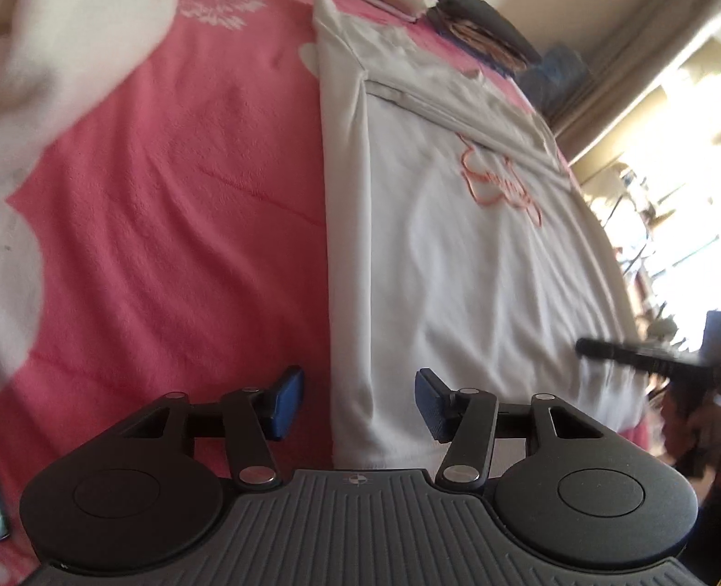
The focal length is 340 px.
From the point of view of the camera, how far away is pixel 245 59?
0.23 meters

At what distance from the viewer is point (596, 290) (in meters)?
0.38

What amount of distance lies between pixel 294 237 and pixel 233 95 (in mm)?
124

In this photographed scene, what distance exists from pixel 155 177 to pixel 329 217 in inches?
3.96

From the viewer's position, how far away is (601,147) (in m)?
1.43

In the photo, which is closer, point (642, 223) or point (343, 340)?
point (343, 340)

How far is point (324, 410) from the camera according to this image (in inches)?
6.19

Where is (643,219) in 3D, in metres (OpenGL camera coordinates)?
(1.603, 0.418, -1.430)

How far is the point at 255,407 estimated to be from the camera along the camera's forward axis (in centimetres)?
9.3

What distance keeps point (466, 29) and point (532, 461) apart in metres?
0.84

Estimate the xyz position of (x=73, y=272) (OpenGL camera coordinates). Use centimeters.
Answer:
(-13.0, 0.9, -11.6)

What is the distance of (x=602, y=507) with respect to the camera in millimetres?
43

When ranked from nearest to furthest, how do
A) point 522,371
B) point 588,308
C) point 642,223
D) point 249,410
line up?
point 249,410, point 522,371, point 588,308, point 642,223

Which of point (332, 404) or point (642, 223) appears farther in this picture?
point (642, 223)

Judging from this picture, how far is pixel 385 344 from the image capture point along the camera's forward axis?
18.5 cm

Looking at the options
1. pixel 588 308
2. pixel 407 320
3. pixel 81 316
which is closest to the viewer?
pixel 81 316

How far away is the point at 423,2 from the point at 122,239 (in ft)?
2.40

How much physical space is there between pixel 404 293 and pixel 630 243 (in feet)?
9.28

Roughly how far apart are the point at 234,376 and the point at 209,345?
0.058ft

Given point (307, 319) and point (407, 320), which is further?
point (407, 320)

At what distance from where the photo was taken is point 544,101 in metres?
1.39

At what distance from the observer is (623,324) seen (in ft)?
1.28

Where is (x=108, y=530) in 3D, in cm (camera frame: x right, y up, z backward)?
(-4.3, -4.1, -3.6)
